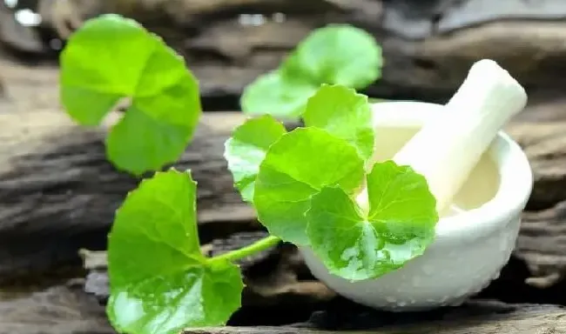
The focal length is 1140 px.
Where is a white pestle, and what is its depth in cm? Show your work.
Pixel: (461, 130)
Endpoints: (367, 207), (509, 75)
Span in pixels = sqrt((509 - 367)**2 + (207 - 75)**2) = 194 px
Physical span ~ 7.1 cm
Distance = focal length * physical span / span in pixels = 1140 * 7.1 / 194 = 41.7 cm
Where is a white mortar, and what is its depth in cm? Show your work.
Pixel: (454, 237)
Endpoints: (390, 309), (514, 142)
Span in pixels = sqrt((514 - 390)**2 + (309 - 142)**2) = 208 px
Physical span ~ 7.1 cm
Distance = focal length * physical span / span in pixels = 1140 * 7.1 / 208 = 38.9 cm
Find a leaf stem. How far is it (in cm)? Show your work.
Pixel: (248, 250)
Endpoints: (209, 260), (280, 239)
Span in pixels = sqrt((280 - 209)**2 + (260 - 239)**2) = 74 px
Physical span ~ 2.7 cm
Distance = focal length * physical span / span in pixels = 1140 * 2.7 / 74 = 41.6 cm
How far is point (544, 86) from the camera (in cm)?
55.1
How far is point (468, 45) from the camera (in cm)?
56.2
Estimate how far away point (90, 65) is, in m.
0.485
